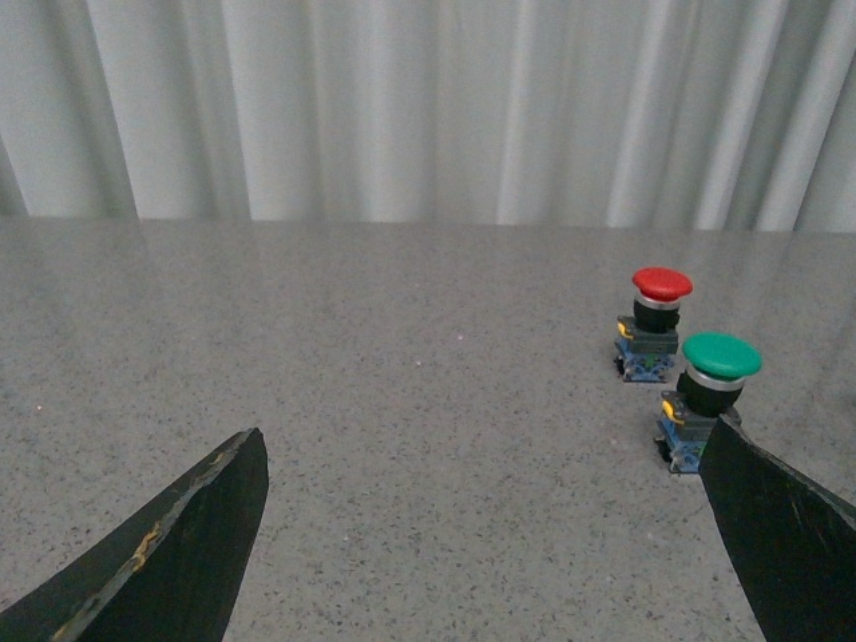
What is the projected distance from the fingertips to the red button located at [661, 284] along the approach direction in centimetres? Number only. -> 24.0
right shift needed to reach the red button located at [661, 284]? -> yes
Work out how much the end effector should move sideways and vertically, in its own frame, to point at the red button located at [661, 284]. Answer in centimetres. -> 14.5 right and 8.3 down
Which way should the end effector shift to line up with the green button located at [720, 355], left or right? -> right
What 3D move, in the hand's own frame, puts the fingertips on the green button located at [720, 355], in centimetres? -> 14.4 right, 8.5 down and 15.6 forward
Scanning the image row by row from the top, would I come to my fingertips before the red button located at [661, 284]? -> no
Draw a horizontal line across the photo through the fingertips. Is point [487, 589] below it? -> yes
